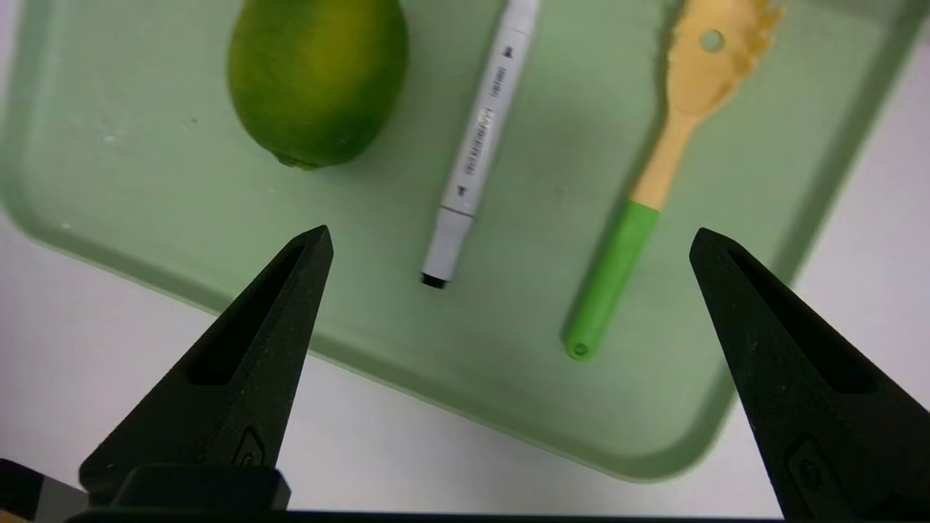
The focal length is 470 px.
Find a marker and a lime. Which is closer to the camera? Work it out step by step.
Marker: pixel (479, 139), depth ≈ 20.5 cm
Lime: pixel (316, 77), depth ≈ 16.5 cm
Depths: 16.5 < 20.5
Closer: lime
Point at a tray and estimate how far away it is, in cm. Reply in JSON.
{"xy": [109, 180], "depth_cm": 24.3}
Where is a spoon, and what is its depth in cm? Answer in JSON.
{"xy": [675, 130], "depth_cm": 19.9}
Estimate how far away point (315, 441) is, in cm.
25.3
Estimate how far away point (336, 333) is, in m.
0.241
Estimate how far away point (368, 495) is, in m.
0.253
